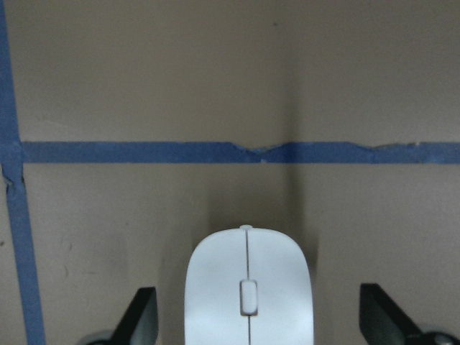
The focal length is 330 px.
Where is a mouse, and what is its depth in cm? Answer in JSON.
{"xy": [248, 296], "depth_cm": 14.5}
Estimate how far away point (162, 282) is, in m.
0.168
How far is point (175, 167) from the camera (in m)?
0.156
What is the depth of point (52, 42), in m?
0.146
